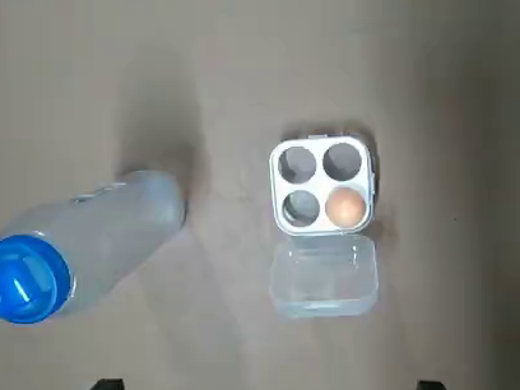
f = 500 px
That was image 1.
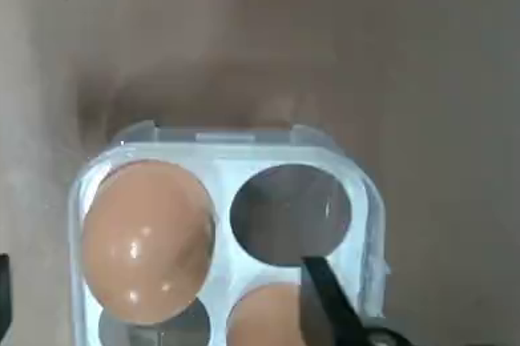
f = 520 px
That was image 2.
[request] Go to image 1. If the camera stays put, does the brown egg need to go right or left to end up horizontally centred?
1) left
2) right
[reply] 1
